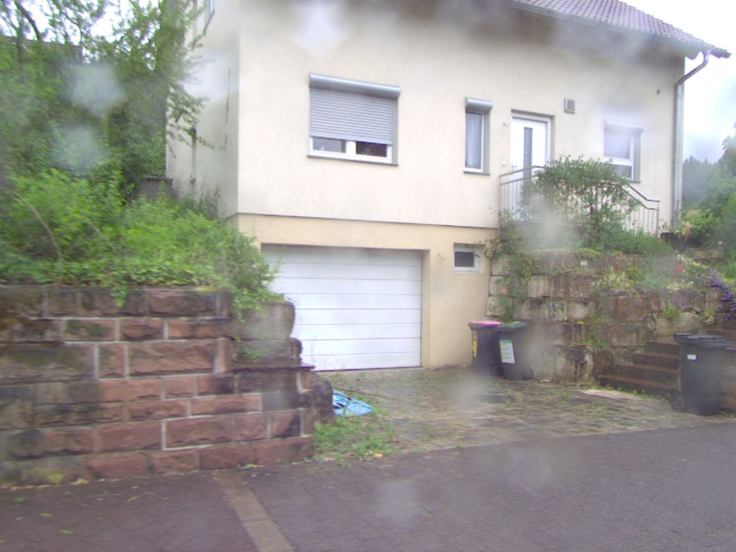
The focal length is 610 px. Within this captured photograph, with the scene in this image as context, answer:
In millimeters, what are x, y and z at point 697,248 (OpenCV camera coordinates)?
(7178, -562, 13764)

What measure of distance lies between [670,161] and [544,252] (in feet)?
17.6

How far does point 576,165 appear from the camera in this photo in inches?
440

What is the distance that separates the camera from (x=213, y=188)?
1117cm

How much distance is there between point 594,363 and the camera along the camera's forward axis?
9.66 meters

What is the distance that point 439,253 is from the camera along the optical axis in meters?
11.5

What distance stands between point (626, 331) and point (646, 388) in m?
1.41

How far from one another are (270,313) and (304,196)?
469 centimetres

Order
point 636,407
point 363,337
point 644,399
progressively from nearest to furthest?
1. point 636,407
2. point 644,399
3. point 363,337

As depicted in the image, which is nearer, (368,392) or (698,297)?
(368,392)

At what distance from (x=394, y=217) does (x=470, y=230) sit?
1705 millimetres

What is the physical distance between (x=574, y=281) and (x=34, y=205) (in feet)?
26.0

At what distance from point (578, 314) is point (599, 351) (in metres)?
0.68

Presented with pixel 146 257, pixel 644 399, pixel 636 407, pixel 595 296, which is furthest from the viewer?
pixel 595 296

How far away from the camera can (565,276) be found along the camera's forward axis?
10.1 m

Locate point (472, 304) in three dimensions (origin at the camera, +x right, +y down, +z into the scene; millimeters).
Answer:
(2005, 529, 11831)

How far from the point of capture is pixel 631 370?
30.9 feet

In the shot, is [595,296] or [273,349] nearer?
[273,349]

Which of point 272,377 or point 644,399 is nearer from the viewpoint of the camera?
point 272,377

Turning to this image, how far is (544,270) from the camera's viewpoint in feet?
34.7

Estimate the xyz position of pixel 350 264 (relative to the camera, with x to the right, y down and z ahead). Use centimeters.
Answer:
(-33, -19, 1101)

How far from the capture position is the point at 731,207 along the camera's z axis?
42.6 ft

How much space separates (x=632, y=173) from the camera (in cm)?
1370
